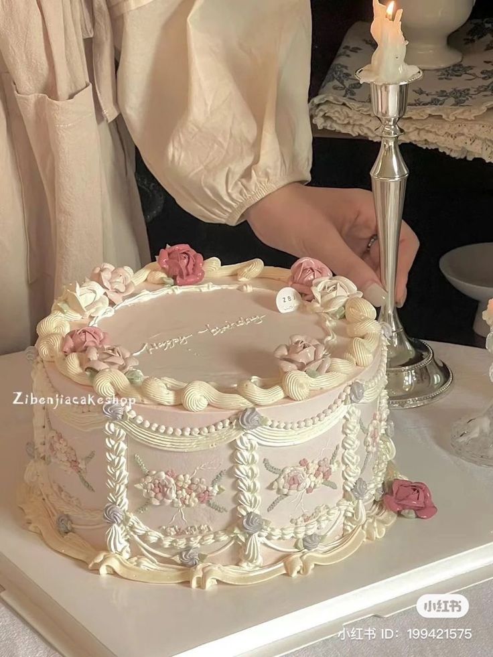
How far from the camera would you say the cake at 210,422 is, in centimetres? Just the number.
84.9
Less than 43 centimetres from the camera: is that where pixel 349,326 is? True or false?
false
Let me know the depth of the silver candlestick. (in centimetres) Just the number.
102.1
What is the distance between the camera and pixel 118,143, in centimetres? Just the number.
125.9
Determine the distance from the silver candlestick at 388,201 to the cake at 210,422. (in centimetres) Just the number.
25.5
